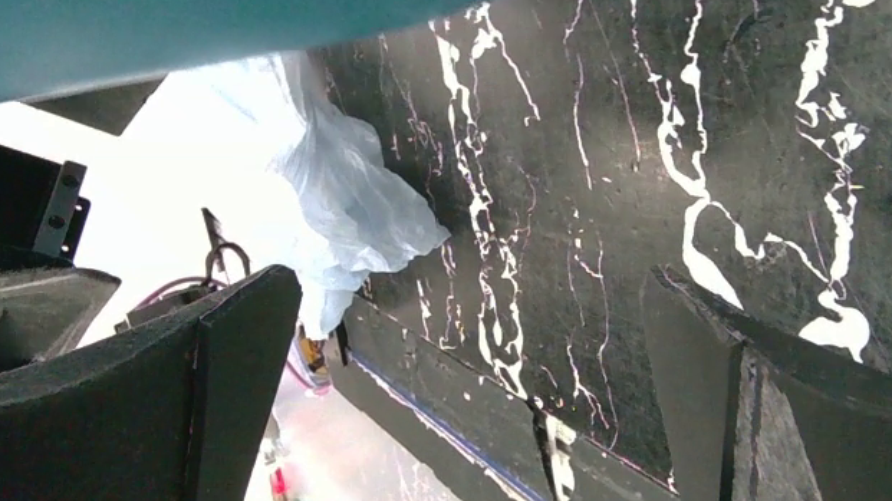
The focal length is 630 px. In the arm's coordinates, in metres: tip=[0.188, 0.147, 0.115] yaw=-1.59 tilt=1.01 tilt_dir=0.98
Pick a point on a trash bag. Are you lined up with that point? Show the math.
Trash bag: pixel (325, 214)
Going straight down, the gripper lands at: (719, 184)
Error right in the image ≈ -0.158 m
Error up in the image ≈ -0.046 m
Image right, in the arm's axes = (cos(yaw), sin(yaw)) = (cos(-1.59), sin(-1.59)) = (-0.019, -1.000)
Image up, in the arm's axes = (-sin(yaw), cos(yaw)) = (1.000, -0.019)
Move = error right × image right + error up × image up = -0.158 × (-0.019, -1.000) + (-0.046) × (1.000, -0.019) = (-0.043, 0.159) m
New position = tip + move = (0.188, 0.147) + (-0.043, 0.159) = (0.145, 0.306) m
Distance to move = √((-0.043)² + 0.159²) = 0.165 m
Lined up (within 0.02 m)? 0.165 ≥ 0.02, so no
